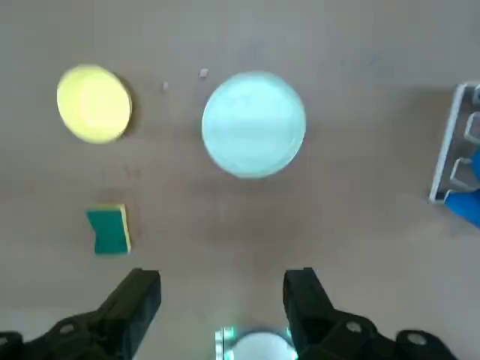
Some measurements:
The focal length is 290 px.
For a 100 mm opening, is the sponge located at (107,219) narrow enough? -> yes
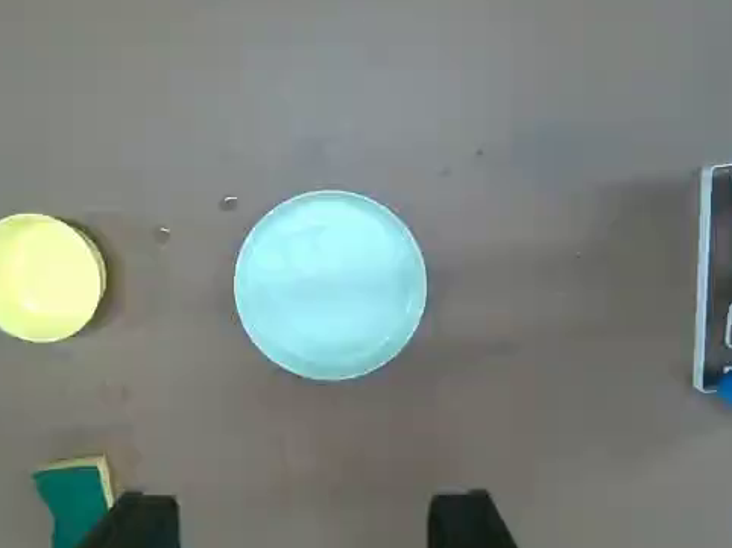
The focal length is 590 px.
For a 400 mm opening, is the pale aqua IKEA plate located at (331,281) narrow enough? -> yes
